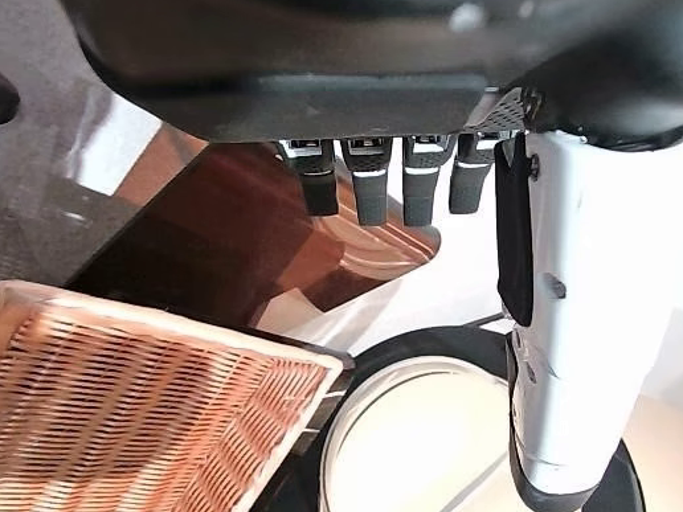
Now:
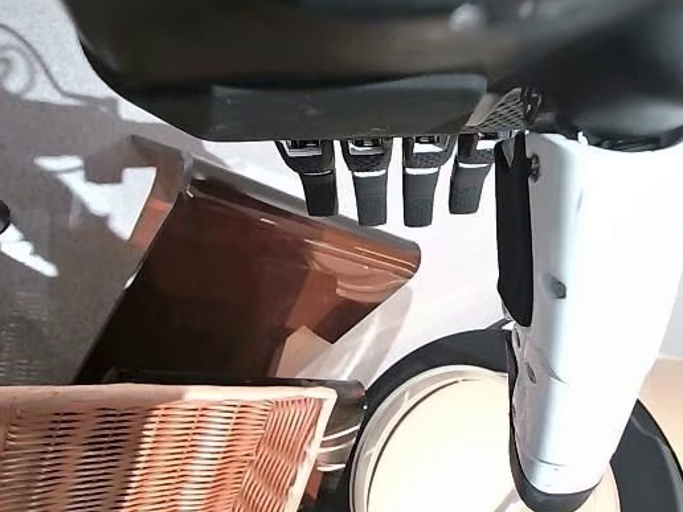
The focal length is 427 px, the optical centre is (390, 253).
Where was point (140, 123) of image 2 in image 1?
hidden
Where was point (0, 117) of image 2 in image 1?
out of view
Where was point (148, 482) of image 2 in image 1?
[138, 412]
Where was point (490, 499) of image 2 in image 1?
[451, 489]
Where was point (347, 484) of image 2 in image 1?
[319, 450]
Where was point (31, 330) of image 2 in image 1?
[18, 230]
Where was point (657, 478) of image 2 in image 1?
[623, 502]
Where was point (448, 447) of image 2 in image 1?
[420, 433]
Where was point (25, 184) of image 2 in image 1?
[43, 75]
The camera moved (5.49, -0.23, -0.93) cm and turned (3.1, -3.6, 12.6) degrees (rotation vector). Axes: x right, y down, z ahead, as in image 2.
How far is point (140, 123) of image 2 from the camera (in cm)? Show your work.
In image 1: hidden, so can't triangulate
Depth ~ 59.4 cm
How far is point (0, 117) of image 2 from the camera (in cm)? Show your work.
In image 1: out of view, so can't triangulate
Depth ~ 50.2 cm
